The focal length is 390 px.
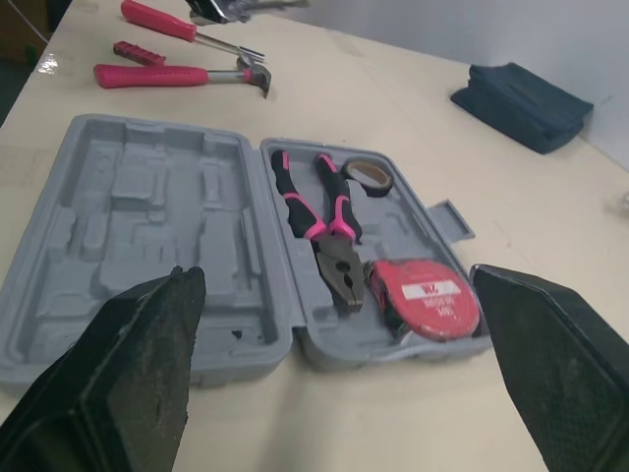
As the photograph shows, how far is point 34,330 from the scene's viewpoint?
0.535ft

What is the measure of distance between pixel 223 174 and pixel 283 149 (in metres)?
0.063

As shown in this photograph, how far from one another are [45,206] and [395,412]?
8.15 inches

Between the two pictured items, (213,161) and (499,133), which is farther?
(499,133)

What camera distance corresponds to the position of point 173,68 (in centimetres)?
37.8

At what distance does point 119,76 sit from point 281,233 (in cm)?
23.3

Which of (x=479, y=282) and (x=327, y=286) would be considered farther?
(x=327, y=286)

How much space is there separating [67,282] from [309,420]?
0.131 m

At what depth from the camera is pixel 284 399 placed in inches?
7.19

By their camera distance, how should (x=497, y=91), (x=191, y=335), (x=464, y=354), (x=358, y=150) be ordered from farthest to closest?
(x=497, y=91) → (x=358, y=150) → (x=464, y=354) → (x=191, y=335)

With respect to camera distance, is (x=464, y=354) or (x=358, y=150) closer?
(x=464, y=354)

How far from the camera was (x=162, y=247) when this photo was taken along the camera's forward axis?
213mm

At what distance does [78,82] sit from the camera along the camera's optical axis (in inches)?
13.38

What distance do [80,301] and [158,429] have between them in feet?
0.455

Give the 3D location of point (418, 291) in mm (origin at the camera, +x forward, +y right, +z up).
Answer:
(227, 60, -33)

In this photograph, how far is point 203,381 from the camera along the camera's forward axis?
16.9cm

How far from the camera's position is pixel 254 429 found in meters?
0.170

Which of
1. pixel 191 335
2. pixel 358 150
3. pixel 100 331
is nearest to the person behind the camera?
pixel 100 331

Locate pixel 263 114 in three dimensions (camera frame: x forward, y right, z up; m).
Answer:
(0.395, -0.052, 0.122)

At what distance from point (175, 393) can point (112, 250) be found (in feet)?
0.491

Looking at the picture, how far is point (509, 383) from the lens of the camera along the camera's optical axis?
0.275 ft

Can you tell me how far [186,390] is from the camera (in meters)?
0.082

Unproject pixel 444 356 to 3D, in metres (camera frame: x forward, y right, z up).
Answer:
(0.212, 0.071, -0.066)
